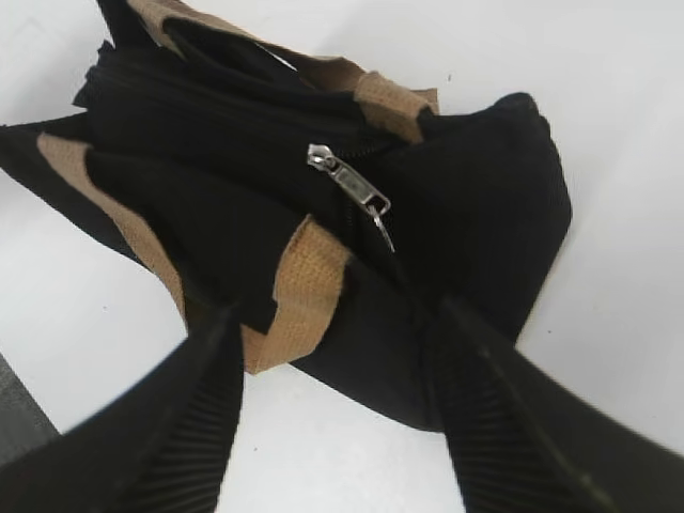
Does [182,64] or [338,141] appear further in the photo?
[182,64]

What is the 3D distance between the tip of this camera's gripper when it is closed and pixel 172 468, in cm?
5.3

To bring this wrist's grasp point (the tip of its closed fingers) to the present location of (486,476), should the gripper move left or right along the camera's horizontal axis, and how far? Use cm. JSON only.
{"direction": "right", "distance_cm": 2.5}

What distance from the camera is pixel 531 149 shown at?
0.648 feet

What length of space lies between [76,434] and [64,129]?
202 mm

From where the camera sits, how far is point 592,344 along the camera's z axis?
311mm

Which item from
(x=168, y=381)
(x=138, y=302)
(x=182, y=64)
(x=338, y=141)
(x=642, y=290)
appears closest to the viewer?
(x=168, y=381)

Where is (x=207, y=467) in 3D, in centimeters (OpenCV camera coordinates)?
(-2.4, 4.1, 9.3)

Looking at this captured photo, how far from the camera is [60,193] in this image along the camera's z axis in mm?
267

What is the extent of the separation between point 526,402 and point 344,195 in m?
0.122

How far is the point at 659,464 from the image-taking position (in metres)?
0.063

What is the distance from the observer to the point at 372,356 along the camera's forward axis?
0.762ft

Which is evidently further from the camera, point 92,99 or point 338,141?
point 92,99

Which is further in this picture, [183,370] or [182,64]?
[182,64]

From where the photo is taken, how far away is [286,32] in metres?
0.428

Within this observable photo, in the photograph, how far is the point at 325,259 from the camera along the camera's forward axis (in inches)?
7.34

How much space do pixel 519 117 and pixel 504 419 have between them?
0.416 ft

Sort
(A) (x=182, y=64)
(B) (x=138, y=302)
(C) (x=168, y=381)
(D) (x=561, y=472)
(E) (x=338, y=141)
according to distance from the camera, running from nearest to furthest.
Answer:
1. (D) (x=561, y=472)
2. (C) (x=168, y=381)
3. (E) (x=338, y=141)
4. (A) (x=182, y=64)
5. (B) (x=138, y=302)

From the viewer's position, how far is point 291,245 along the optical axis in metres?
0.191

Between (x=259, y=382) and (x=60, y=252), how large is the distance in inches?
8.41

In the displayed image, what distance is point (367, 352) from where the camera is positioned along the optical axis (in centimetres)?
23.3

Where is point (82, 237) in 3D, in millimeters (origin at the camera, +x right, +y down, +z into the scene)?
(-218, 1, 440)

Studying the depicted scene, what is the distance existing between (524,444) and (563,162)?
308 millimetres

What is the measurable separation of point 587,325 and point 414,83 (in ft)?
0.665

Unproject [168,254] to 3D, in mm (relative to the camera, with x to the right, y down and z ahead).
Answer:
(-93, 9, 278)

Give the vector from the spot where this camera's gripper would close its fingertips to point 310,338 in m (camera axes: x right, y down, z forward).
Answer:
(-0.015, 0.024, 0.135)

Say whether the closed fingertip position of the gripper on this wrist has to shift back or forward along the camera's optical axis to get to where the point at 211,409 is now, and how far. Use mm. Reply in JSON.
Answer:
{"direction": "back", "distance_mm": 27}
